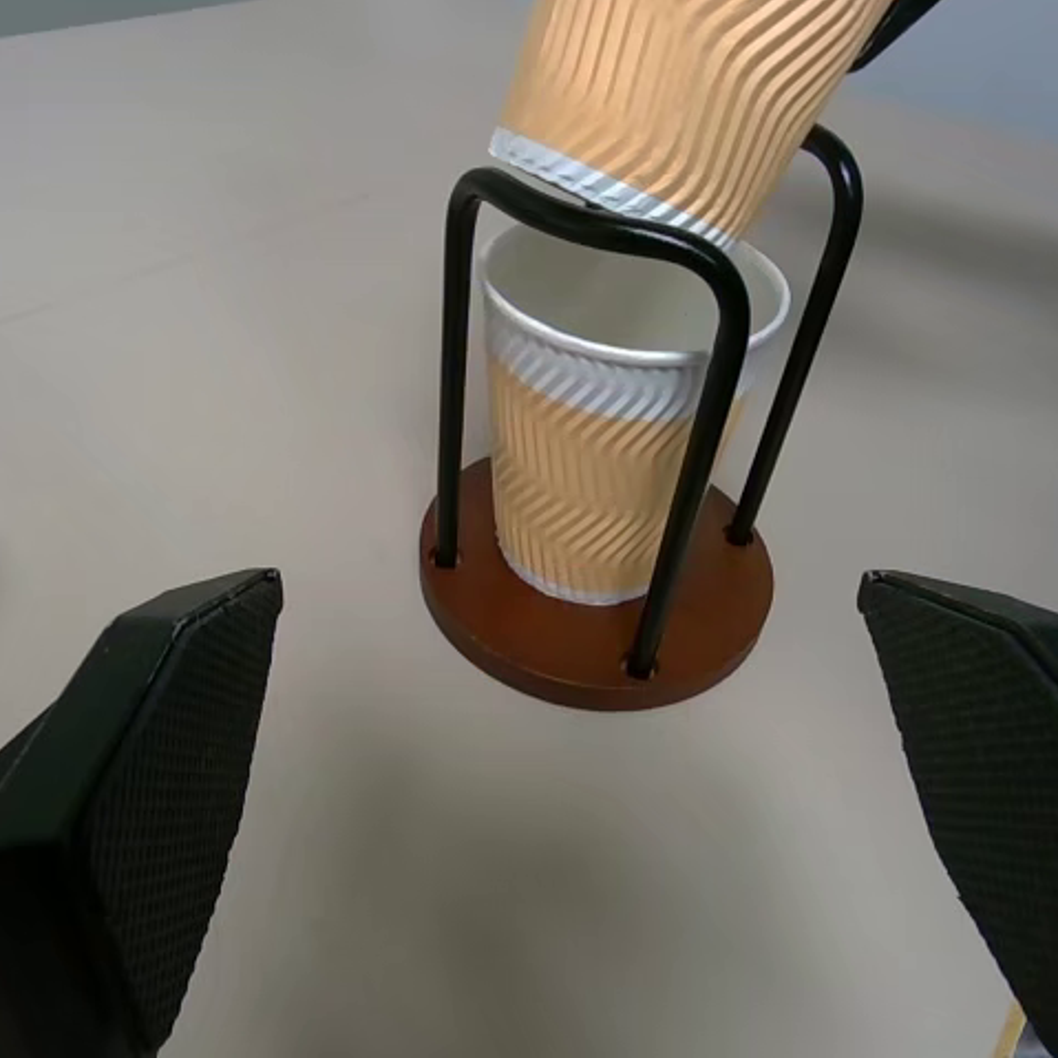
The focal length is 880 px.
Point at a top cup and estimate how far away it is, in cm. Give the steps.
Location: (668, 109)
Opposite edges: (529, 32), (811, 123)
Span in the image = sqrt((811 - 529)^2 + (123 - 32)^2) = 296 px
Real span: about 5.5 cm
Distance from the camera = focal length * real span / span in the image = 880 * 5.5 / 296 = 16.4 cm
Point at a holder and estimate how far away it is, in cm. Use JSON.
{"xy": [654, 650], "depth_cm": 21.8}
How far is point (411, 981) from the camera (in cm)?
17.2
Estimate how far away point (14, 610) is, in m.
0.238
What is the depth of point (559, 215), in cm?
15.5
